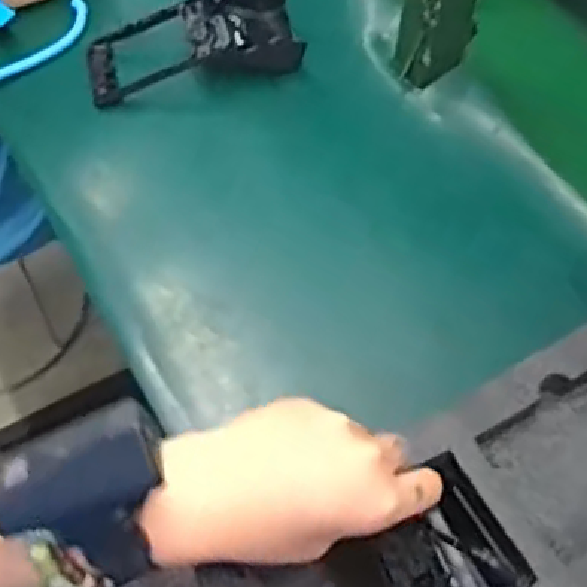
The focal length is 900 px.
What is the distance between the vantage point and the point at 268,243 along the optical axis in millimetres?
712

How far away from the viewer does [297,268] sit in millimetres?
707

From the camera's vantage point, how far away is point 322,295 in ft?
2.299

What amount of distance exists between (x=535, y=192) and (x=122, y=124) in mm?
335

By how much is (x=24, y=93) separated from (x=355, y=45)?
0.284 metres

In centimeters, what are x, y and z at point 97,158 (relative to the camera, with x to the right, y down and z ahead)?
(-16.2, -11.1, 73.7)

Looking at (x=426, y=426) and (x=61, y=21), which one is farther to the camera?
(x=61, y=21)

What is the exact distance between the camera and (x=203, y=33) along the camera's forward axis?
2.472ft

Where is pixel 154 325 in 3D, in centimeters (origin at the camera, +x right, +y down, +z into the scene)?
(-9.9, 2.3, 63.5)

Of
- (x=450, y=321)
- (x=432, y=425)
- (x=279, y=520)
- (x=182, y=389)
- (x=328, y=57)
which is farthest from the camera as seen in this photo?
(x=328, y=57)

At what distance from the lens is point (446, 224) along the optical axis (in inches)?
27.44

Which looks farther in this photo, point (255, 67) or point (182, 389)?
point (255, 67)

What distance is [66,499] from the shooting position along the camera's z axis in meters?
0.343

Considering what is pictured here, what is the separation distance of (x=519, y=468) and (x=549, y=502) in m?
0.024

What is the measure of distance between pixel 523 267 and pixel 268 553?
35.0cm

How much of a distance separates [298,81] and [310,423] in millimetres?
410

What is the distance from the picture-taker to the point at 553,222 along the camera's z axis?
2.227 feet

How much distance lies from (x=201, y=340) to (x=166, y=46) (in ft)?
0.897

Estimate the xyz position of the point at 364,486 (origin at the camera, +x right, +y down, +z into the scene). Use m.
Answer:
(0.031, 0.086, 0.408)

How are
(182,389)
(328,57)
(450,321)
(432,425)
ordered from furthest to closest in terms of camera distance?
(328,57)
(450,321)
(182,389)
(432,425)

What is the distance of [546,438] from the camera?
546 mm

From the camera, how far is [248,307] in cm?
69.9
